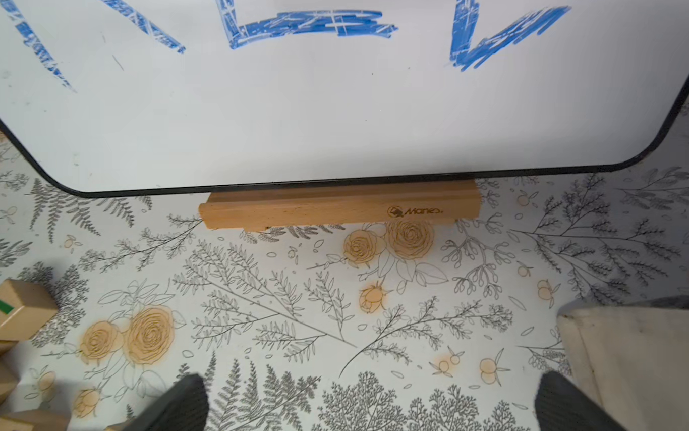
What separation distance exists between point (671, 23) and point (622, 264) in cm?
15.8

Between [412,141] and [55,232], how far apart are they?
32.5 cm

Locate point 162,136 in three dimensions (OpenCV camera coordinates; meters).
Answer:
(-0.116, -0.048, 0.224)

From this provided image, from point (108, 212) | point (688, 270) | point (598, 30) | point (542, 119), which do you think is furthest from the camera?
point (108, 212)

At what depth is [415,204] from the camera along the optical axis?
222 millimetres

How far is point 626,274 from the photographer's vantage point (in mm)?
241

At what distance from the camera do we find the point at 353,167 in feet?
0.755

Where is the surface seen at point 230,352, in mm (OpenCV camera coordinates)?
(-84, 95, 265)

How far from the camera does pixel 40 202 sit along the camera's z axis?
334 millimetres

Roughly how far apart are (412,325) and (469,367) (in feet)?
0.152

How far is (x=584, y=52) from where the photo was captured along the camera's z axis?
170mm

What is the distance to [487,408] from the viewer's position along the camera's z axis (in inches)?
8.98

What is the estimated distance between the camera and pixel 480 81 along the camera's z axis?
185mm

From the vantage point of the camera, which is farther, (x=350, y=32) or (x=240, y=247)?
(x=240, y=247)

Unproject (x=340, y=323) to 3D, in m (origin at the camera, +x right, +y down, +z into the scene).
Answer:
(-0.002, 0.076, 0.260)

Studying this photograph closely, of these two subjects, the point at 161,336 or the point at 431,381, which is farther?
the point at 161,336

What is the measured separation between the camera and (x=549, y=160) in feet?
0.712

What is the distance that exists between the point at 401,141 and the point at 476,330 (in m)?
0.139

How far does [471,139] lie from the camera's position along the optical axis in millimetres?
210

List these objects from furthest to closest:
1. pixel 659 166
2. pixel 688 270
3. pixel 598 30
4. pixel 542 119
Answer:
pixel 659 166
pixel 688 270
pixel 542 119
pixel 598 30

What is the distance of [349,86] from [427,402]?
0.201 meters

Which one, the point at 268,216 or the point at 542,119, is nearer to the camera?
the point at 542,119

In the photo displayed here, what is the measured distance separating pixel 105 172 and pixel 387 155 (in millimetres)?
198
